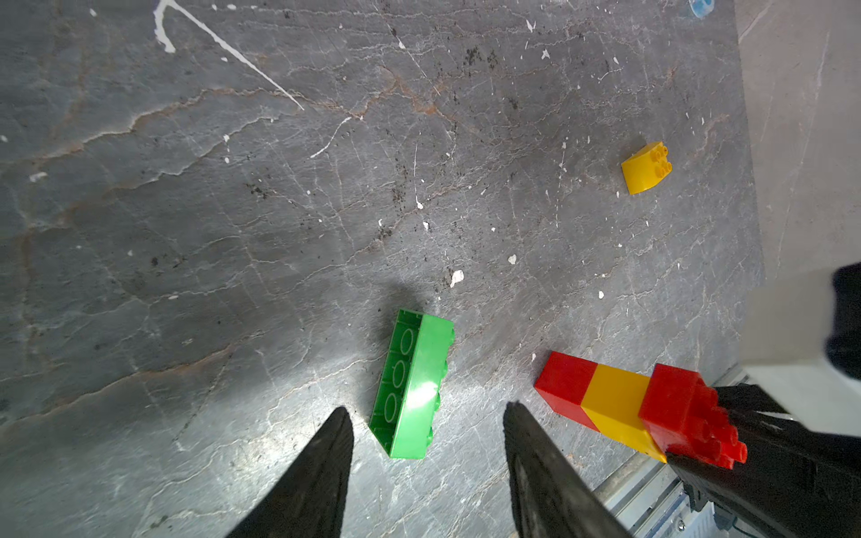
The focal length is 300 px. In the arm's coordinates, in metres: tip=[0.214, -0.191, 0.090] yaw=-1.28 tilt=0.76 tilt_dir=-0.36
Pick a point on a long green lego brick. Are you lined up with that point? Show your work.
Long green lego brick: at (413, 386)
Spot straight below the gripper: (358, 372)
Gap right in the picture ≈ 0.017 m
Gap up in the picture ≈ -0.002 m
Picture right, in the arm's axes = (cos(yaw), sin(yaw)) = (cos(-1.28), sin(-1.28)) = (0.287, -0.958)
Picture up, in the arm's axes = (-sin(yaw), cos(yaw)) = (0.958, 0.287)
Move = gap right × picture right + gap up × picture up = 0.017 × (0.287, -0.958) + (-0.002) × (0.958, 0.287) = (0.003, -0.017) m
Goal = tip + move = (0.214, -0.191) + (0.003, -0.017) = (0.217, -0.208) m
Length of the move = √(0.003² + (-0.017)²) = 0.017 m
Lined up (within 0.02 m)? 0.017 < 0.02, so yes
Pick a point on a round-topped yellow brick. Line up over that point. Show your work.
Round-topped yellow brick: at (644, 169)
Spot straight below the gripper: (358, 372)
Gap right in the picture ≈ 0.271 m
Gap up in the picture ≈ 0.150 m
Picture right, in the arm's axes = (cos(yaw), sin(yaw)) = (cos(-1.28), sin(-1.28)) = (0.287, -0.958)
Picture up, in the arm's axes = (-sin(yaw), cos(yaw)) = (0.958, 0.287)
Move = gap right × picture right + gap up × picture up = 0.271 × (0.287, -0.958) + 0.150 × (0.958, 0.287) = (0.221, -0.217) m
Goal = tip + move = (0.214, -0.191) + (0.221, -0.217) = (0.435, -0.408) m
Length of the move = √(0.221² + (-0.217)²) = 0.310 m
Lined up before moving (within 0.02 m)? 0.310 ≥ 0.02, so no
